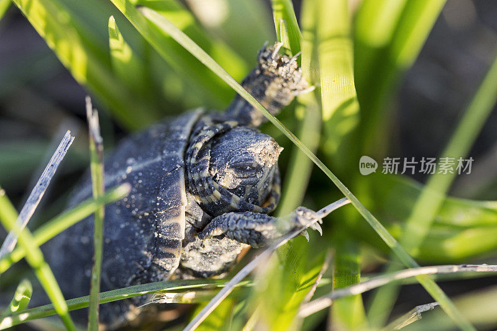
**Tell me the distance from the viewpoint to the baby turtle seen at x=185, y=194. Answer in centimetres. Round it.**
6

